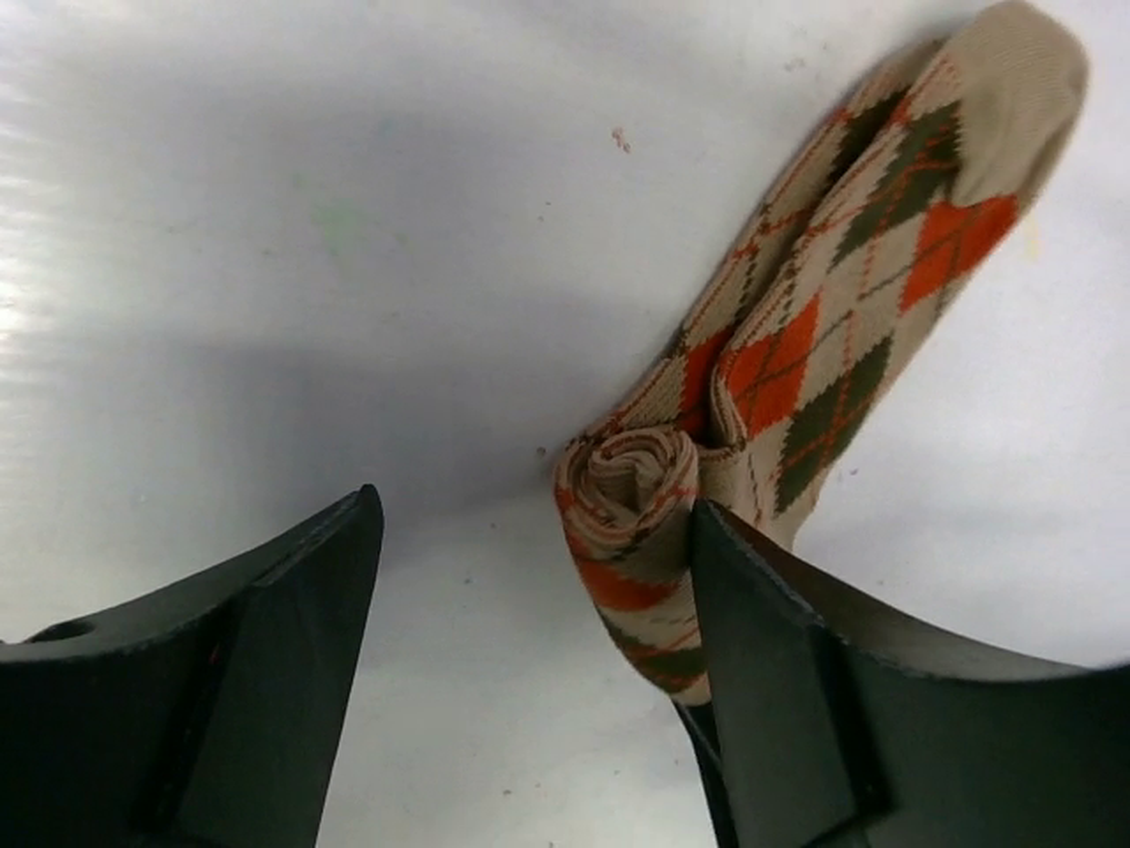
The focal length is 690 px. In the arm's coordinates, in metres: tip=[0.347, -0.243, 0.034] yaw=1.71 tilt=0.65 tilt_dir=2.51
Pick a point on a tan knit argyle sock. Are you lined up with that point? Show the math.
Tan knit argyle sock: at (924, 168)
Going straight down, the gripper lands at: (491, 462)
Offset right in the image ≈ 0.112 m
Offset up in the image ≈ 0.066 m
Image right, in the arm's axes = (cos(yaw), sin(yaw)) = (cos(1.71), sin(1.71)) = (-0.139, 0.990)
Image up, in the arm's axes = (-sin(yaw), cos(yaw)) = (-0.990, -0.139)
Move = offset right × image right + offset up × image up = 0.112 × (-0.139, 0.990) + 0.066 × (-0.990, -0.139) = (-0.081, 0.102) m
Target = tip + move = (0.347, -0.243) + (-0.081, 0.102) = (0.266, -0.141) m
Length of the move = √((-0.081)² + 0.102²) = 0.130 m
Lined up (within 0.02 m)? 0.130 ≥ 0.02, so no
